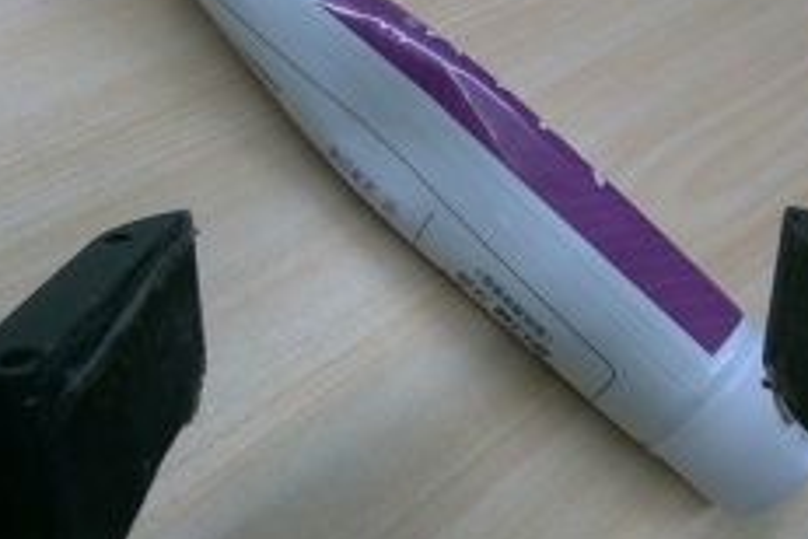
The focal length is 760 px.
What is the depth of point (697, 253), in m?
0.172
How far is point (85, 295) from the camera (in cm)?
7.4
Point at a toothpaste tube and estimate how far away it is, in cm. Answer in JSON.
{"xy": [445, 152], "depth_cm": 14.1}
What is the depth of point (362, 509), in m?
0.129
